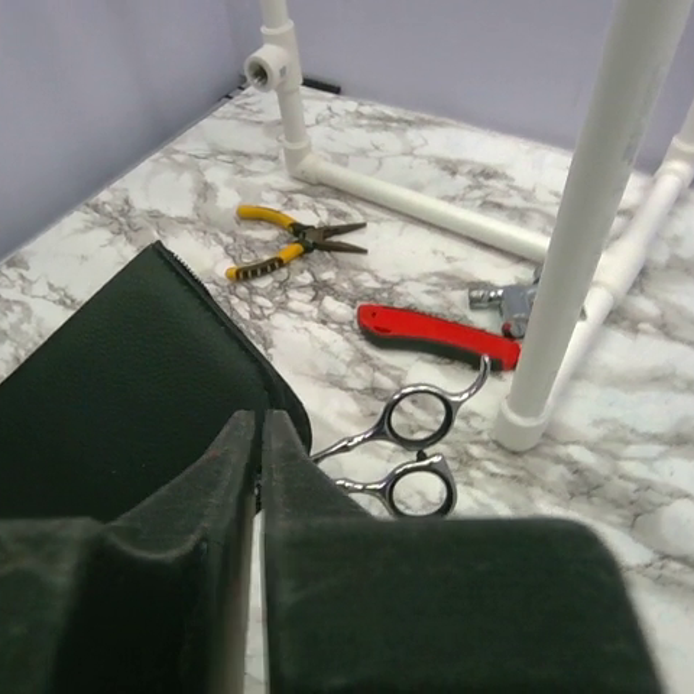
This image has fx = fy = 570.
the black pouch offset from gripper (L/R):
Left: 48 millimetres
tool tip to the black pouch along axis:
39 millimetres
